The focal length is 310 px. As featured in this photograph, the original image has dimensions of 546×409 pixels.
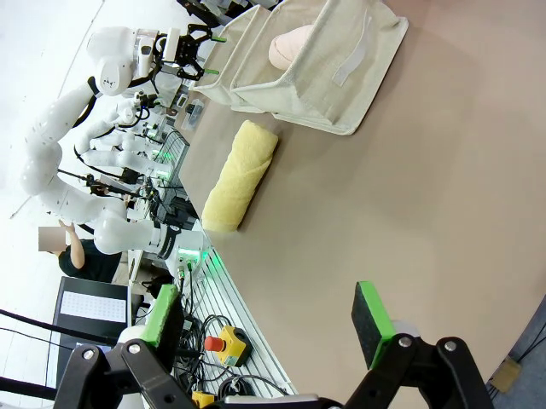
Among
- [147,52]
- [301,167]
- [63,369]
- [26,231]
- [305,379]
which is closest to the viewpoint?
[305,379]

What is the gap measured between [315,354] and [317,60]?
361mm

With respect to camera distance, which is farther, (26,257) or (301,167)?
(26,257)

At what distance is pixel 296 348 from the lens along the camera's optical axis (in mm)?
379

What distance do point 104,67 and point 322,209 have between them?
24.27 inches

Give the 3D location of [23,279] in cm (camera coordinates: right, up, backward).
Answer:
(-342.6, -93.7, -315.8)

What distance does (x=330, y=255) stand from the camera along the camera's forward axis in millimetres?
387

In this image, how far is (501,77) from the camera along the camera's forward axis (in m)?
0.241

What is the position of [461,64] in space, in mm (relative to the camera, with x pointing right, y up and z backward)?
(221, 173, -288)

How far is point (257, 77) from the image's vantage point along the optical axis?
1.934ft

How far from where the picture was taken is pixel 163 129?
12.431 ft

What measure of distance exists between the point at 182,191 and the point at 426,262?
2.061 meters

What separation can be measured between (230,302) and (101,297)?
779 millimetres

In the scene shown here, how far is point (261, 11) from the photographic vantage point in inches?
22.48

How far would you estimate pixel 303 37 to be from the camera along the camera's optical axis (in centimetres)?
47.5

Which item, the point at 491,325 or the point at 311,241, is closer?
the point at 491,325

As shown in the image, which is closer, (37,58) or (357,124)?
(357,124)

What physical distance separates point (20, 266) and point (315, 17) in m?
4.511

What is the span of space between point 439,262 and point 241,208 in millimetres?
394

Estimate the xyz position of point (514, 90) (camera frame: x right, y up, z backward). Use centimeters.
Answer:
(24.3, 12.2, -22.7)

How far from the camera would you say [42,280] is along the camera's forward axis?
331.9 cm

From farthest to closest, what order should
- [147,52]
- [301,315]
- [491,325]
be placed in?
[147,52], [301,315], [491,325]

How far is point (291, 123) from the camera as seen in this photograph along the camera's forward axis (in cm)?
56.9
